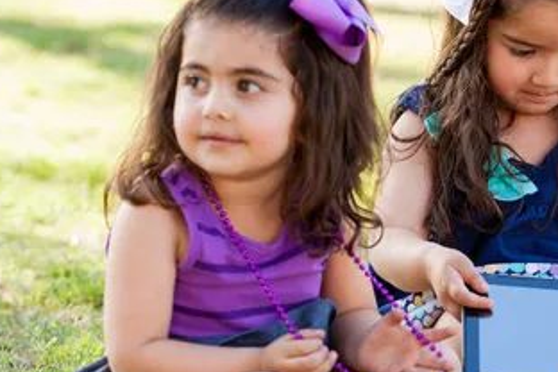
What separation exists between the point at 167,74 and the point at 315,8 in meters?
0.33

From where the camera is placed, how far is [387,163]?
3.38 m

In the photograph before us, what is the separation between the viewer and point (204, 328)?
2.80 meters

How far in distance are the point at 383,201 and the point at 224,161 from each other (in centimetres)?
76

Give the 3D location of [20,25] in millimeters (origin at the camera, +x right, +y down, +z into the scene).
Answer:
(-1610, -998, 8961)

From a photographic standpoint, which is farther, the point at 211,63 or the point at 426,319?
the point at 426,319

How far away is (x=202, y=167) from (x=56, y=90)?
4.56 metres

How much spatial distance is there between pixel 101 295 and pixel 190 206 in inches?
53.8

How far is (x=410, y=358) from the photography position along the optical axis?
110 inches

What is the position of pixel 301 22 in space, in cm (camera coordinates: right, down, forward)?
(4, -31, 270)

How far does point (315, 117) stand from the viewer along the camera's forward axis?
2.74m

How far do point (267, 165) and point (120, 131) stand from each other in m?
3.58

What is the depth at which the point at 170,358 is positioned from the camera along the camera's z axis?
2.65 metres

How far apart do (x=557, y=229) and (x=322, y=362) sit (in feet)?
3.13

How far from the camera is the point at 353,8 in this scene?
2.71 meters

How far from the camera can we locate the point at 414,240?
10.4ft

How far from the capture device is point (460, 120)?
10.6ft

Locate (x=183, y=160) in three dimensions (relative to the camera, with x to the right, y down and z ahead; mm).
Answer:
(-187, -50, 2776)

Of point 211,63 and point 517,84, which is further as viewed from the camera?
point 517,84

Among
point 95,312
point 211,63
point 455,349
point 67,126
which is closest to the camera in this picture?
point 211,63

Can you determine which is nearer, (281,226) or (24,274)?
(281,226)

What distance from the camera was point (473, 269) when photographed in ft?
9.50

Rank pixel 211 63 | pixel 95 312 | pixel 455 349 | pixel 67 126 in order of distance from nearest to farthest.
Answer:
pixel 211 63 → pixel 455 349 → pixel 95 312 → pixel 67 126
